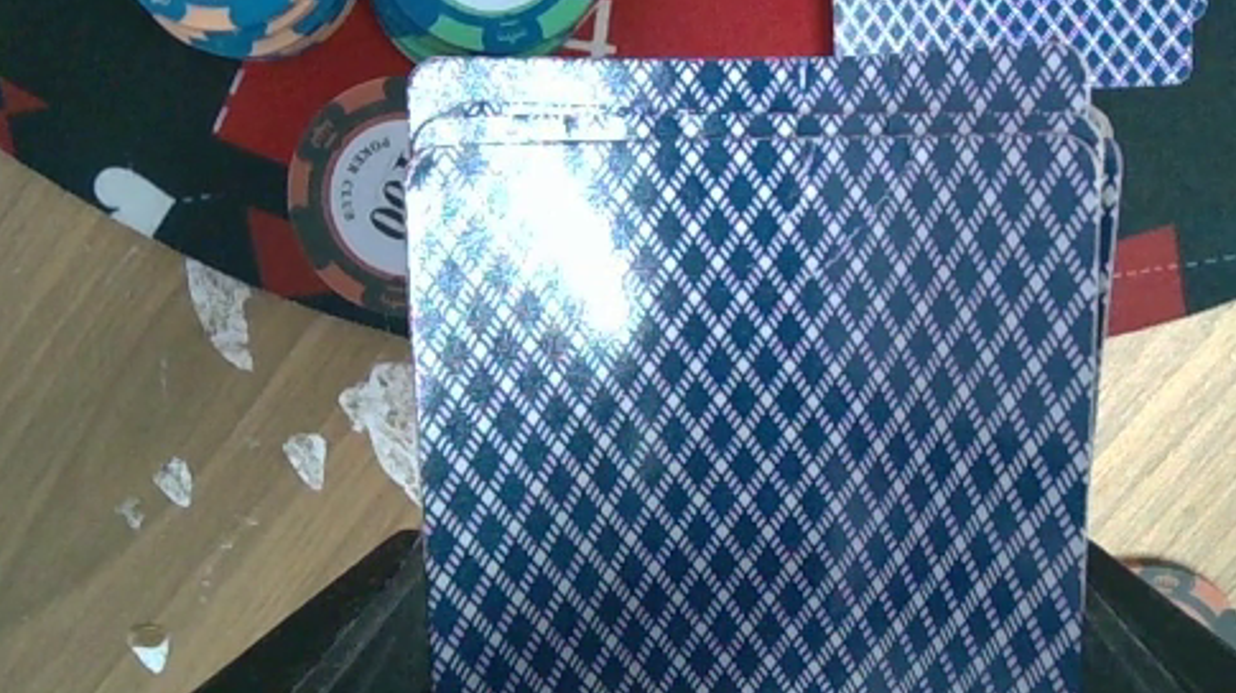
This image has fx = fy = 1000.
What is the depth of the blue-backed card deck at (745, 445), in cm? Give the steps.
Physical span ≈ 4.9 cm
Endpoints: (424, 445), (1089, 445)
Span in the image = 1089 - 424 = 665 px
Distance = focal length * physical span / span in the image = 1000 * 4.9 / 665 = 7.4 cm
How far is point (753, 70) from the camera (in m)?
0.072
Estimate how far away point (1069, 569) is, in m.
0.073
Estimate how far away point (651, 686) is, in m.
0.076
